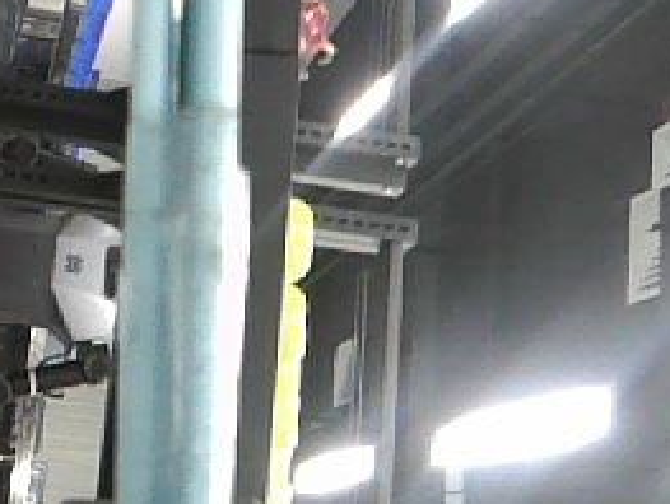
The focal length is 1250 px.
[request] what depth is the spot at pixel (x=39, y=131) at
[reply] About 189.1 cm
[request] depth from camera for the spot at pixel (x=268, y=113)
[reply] About 151.7 cm
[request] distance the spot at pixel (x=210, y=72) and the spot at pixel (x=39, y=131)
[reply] About 185.6 cm
